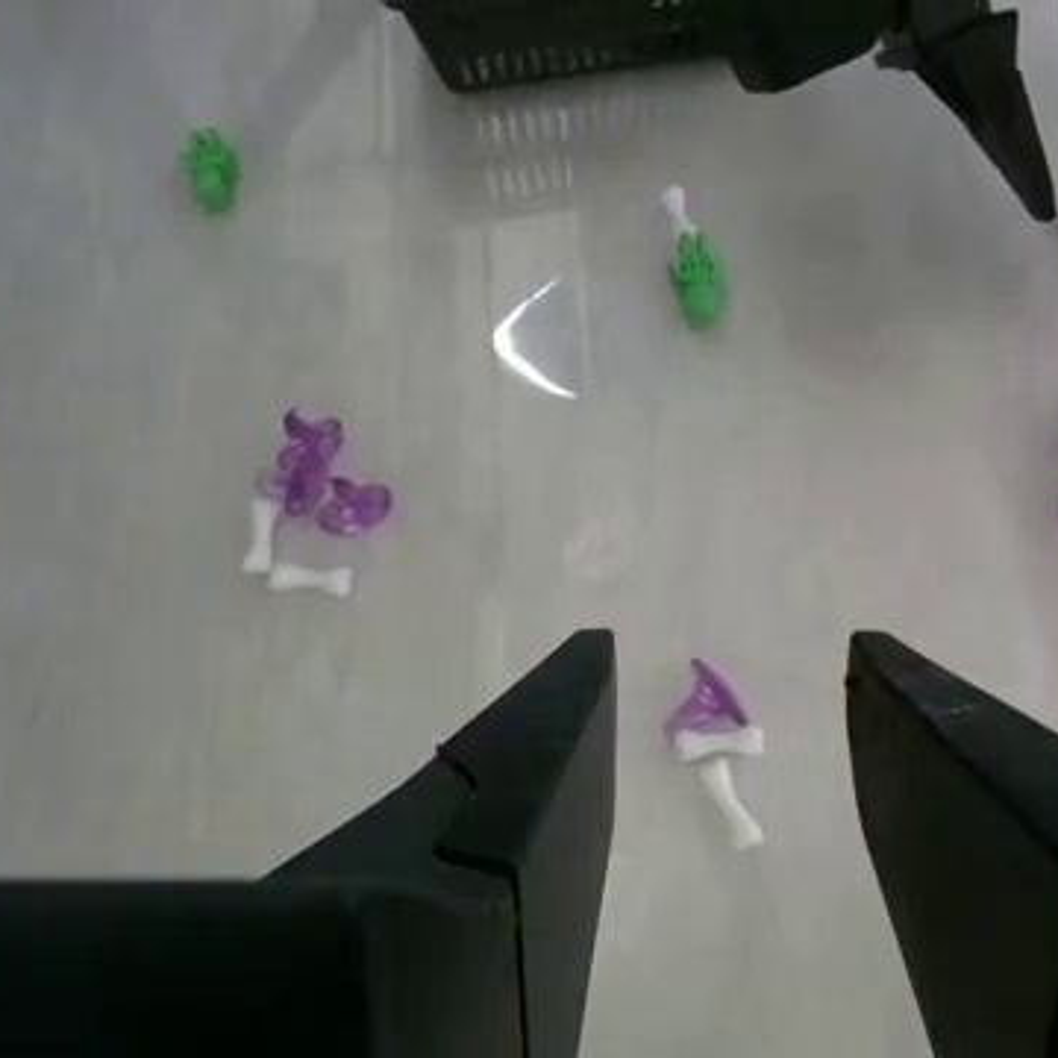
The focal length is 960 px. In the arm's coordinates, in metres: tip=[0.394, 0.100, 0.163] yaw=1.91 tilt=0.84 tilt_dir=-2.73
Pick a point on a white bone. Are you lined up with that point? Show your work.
White bone: at (703, 745)
Where the gripper would land if lowered vertically: (755, 875)
Offset right in the image: about -0.012 m
Offset up in the image: about 0.034 m
Image right, in the arm's axes = (cos(yaw), sin(yaw)) = (cos(1.91), sin(1.91)) = (-0.333, 0.943)
Image up, in the arm's axes = (-sin(yaw), cos(yaw)) = (-0.943, -0.333)
Move = offset right * image right + offset up * image up = -0.012 * (-0.333, 0.943) + 0.034 * (-0.943, -0.333) = (-0.028, -0.023) m
Target = tip + move = (0.394, 0.100) + (-0.028, -0.023) = (0.366, 0.077) m
Length of the move = sqrt((-0.028)^2 + (-0.023)^2) = 0.036 m
Lined up (within 0.02 m)? 0.036 >= 0.02, so no
